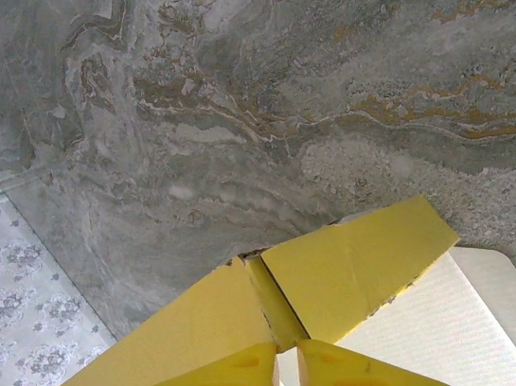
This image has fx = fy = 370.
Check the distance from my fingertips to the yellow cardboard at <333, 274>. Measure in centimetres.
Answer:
approx. 3.7cm
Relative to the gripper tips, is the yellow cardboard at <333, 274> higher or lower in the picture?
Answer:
higher
